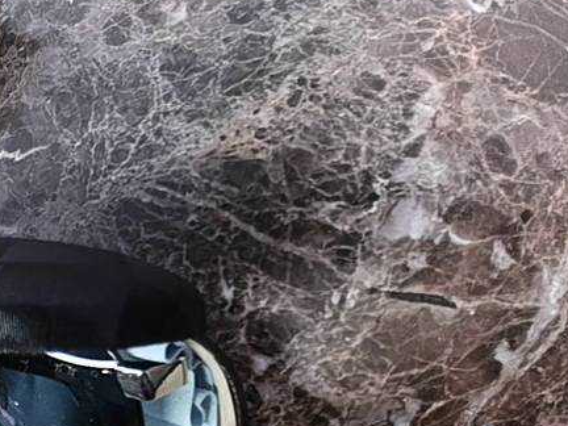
How much distance separates the camera from the point at (346, 72)? A rough figure will do.
About 0.12 m
In this picture, how far from the camera is the point at (504, 40)? A rough figure will do.
About 0.11 m
What's the range from the camera to the point at (555, 204)? A rough figure will do.
About 0.10 m
Length of the straight line joining the point at (299, 201) and the point at (493, 335)? A rough figure will do.
About 0.06 m
